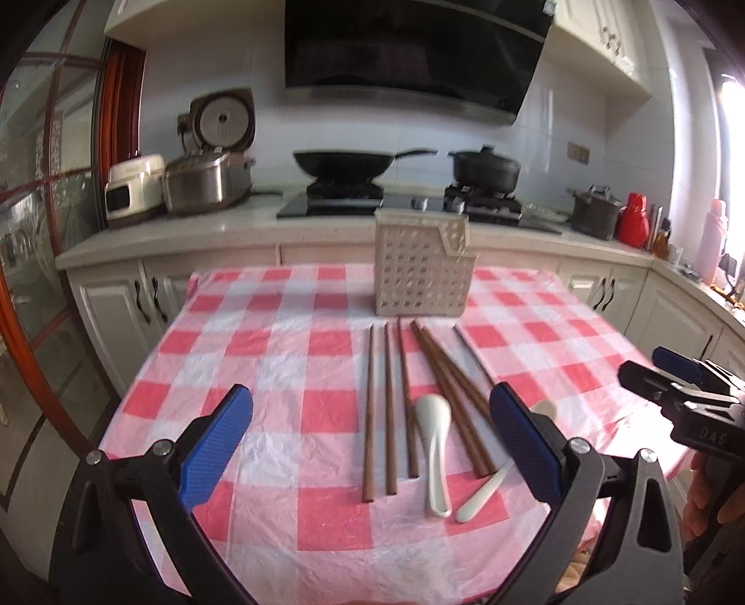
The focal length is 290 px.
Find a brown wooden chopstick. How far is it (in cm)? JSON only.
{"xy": [412, 459], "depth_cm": 22.5}
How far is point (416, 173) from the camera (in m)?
1.08
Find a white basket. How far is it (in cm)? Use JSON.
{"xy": [423, 261], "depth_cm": 39.4}
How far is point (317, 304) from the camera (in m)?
0.46
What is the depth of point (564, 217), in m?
0.89
